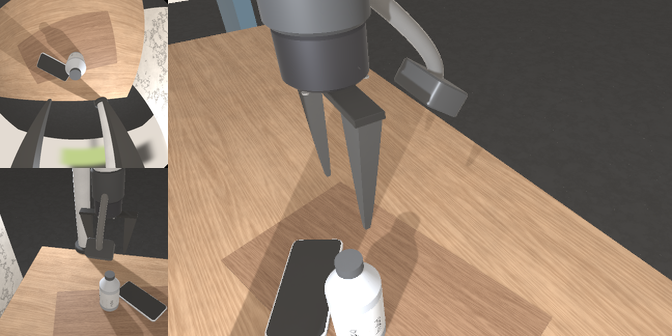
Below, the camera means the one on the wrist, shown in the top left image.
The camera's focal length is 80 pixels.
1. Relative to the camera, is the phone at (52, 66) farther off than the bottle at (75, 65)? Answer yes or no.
Yes.
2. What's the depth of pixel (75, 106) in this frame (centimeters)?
Approximately 158.3 centimeters.
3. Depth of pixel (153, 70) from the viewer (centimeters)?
Around 35.6 centimeters.
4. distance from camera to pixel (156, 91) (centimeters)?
Estimated at 33.9 centimeters.
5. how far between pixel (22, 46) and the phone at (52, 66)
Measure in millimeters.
184 millimeters
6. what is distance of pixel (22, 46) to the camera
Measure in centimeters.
Pixel (22, 46) sits about 22.9 centimeters away.
